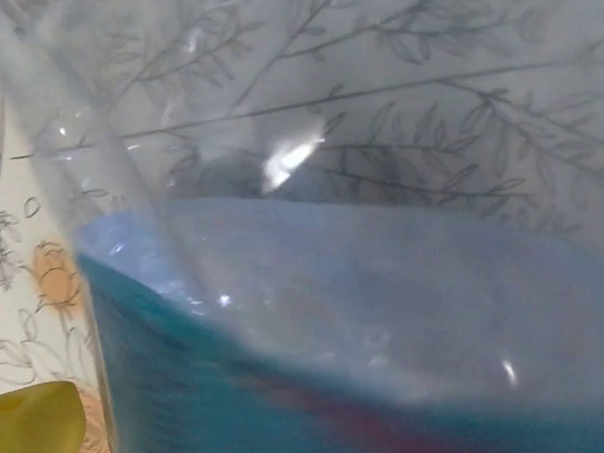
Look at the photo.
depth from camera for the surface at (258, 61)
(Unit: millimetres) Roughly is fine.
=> 87
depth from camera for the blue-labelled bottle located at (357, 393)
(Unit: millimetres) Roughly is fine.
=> 104
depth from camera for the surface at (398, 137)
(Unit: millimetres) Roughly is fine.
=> 83
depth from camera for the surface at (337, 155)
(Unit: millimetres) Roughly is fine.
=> 88
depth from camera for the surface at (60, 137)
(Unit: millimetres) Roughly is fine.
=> 109
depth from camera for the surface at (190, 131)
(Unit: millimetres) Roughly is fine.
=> 97
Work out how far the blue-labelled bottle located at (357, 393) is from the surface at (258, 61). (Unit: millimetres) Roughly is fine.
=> 74
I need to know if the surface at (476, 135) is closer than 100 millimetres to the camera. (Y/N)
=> Y.
